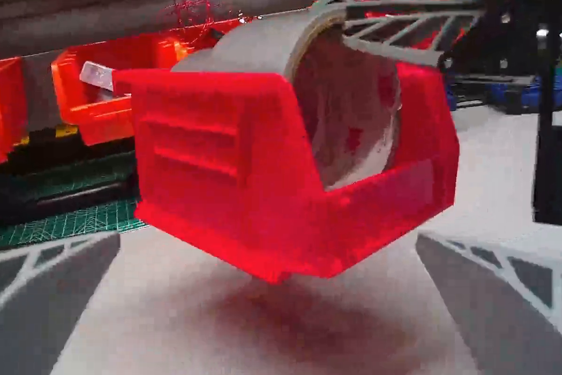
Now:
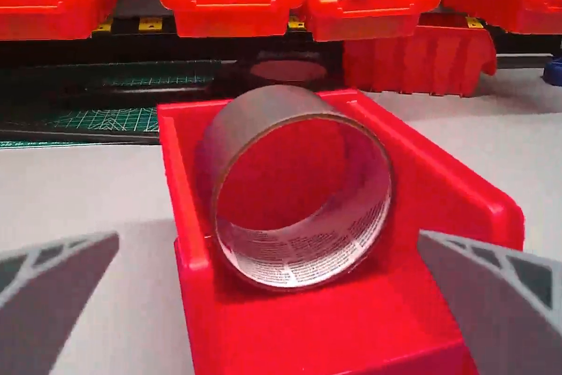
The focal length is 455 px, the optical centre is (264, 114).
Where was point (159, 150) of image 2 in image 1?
hidden
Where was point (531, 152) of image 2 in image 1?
hidden
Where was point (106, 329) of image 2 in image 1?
out of view
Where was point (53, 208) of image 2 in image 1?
out of view
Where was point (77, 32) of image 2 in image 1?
out of view
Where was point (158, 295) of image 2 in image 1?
out of view
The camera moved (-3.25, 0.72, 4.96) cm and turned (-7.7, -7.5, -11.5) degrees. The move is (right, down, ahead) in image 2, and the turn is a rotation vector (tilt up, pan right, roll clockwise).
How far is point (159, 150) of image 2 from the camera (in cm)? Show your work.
Same point in image 1: hidden, so can't triangulate
Depth by eye ≈ 34.7 cm
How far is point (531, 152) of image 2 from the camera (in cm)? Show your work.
Same point in image 1: hidden, so can't triangulate
Depth by eye ≈ 35.1 cm
